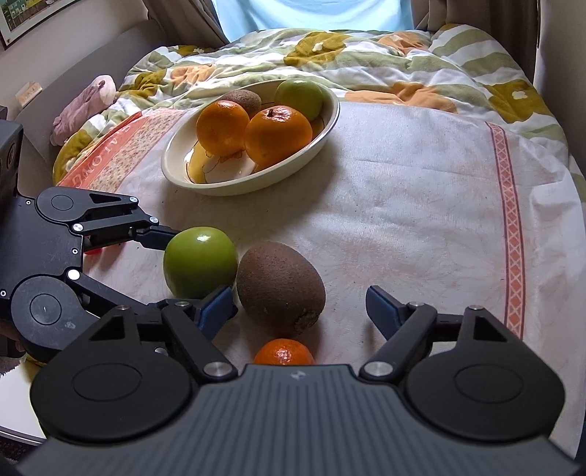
[request] The point at <351, 173> closer than the kiwi at <279, 287>?
(A) No
(B) Yes
[reply] A
[request] Please tell me the depth of the small tangerine at <284, 352> as seen from the camera.
(A) 3 inches
(B) 5 inches
[reply] B
[request] what's the real distance the kiwi at <279, 287> to the point at <122, 356>
(A) 10 inches
(B) 4 inches
(C) 7 inches
(D) 5 inches
[reply] B
[request] Find the real distance, not the image one, between the small tangerine at <284, 352> and the point at <251, 329>. No need to be exact.
[reply] 2 inches
[request] closer to camera: the point at <251, 329> or the point at <124, 136>?
(A) the point at <124, 136>
(B) the point at <251, 329>
[reply] B
